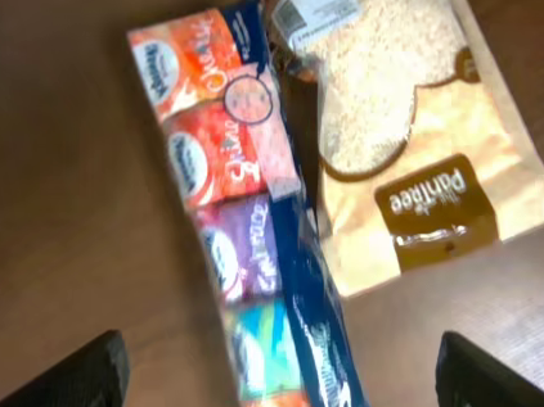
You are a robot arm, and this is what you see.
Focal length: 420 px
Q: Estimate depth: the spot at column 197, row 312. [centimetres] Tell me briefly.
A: Depth: 28.8 cm.
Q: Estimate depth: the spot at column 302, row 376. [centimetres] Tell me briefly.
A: Depth: 21.8 cm.
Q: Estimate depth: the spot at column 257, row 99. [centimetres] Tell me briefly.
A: Depth: 23.1 cm.
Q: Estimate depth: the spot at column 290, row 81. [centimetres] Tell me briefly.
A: Depth: 27.6 cm.
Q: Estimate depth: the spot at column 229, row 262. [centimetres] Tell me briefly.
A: Depth: 22.4 cm.
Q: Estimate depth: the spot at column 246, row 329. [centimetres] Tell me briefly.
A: Depth: 22.1 cm.
